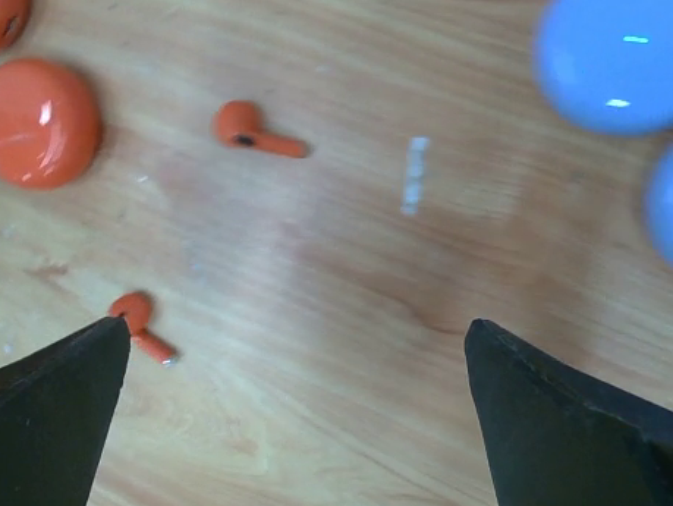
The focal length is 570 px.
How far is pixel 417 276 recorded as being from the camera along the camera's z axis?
19.8 cm

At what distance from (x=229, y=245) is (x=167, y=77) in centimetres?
6.6

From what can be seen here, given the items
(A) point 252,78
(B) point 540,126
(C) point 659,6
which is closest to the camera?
(C) point 659,6

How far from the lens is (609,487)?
7.9cm

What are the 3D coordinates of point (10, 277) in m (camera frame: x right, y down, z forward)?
(-0.142, 0.011, 0.243)

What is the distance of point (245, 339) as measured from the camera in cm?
21.9

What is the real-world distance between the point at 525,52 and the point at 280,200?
94 mm

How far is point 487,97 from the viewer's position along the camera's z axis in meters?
0.183

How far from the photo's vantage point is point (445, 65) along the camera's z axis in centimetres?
18.5

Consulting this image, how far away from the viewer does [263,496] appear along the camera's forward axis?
0.228m

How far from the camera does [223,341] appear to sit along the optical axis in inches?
8.71

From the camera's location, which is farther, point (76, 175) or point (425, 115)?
point (76, 175)

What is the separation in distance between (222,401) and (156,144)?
103 millimetres

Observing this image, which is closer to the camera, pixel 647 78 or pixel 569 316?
pixel 647 78

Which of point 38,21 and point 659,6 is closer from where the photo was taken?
point 659,6

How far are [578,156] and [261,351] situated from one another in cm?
13.0

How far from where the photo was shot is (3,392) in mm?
93

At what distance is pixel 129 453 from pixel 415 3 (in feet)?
0.690

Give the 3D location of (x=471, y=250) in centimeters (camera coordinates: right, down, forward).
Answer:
(4.5, -0.1, 19.2)

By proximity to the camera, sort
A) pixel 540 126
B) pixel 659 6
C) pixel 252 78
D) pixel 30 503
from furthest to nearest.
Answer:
pixel 252 78 > pixel 540 126 > pixel 659 6 > pixel 30 503

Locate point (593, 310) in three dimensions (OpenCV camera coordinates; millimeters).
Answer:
(82, 18, 185)

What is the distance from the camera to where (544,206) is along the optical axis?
7.24 inches
